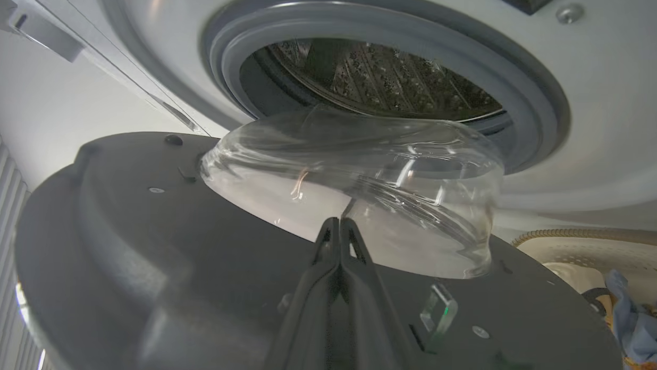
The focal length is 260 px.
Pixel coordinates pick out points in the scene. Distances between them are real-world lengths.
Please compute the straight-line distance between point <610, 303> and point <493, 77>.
about 15.1 inches

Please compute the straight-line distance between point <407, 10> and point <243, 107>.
about 9.0 inches

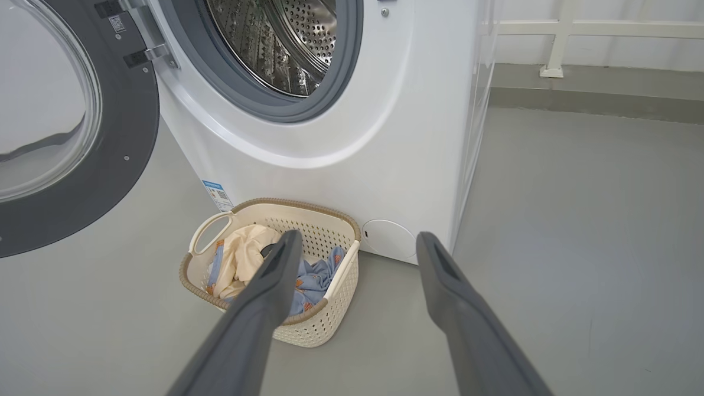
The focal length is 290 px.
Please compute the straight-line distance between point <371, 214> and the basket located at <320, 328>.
about 7.6 inches

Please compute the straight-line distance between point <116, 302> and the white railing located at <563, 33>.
about 53.3 inches

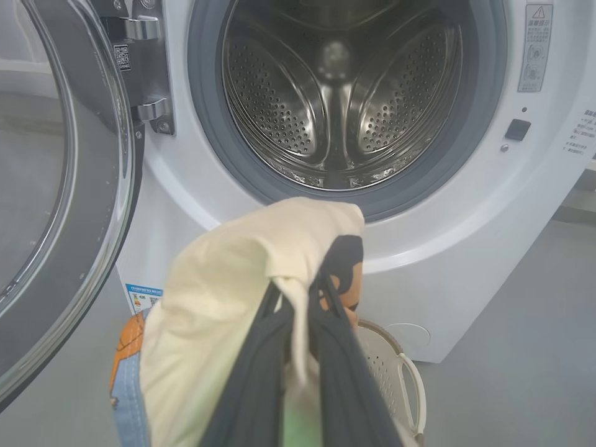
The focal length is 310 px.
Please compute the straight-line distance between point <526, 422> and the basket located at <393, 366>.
about 11.6 inches

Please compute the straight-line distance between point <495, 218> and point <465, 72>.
about 7.0 inches

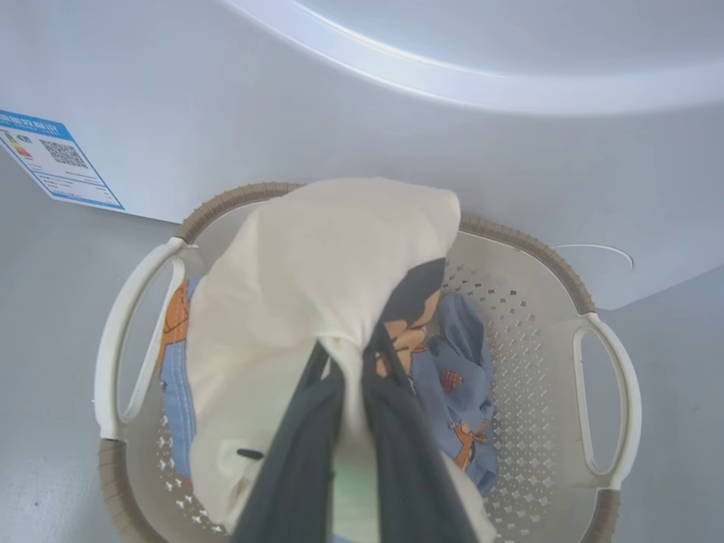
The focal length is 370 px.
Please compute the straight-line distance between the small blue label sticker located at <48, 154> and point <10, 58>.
about 3.5 inches

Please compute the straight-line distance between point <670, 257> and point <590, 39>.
about 8.4 inches

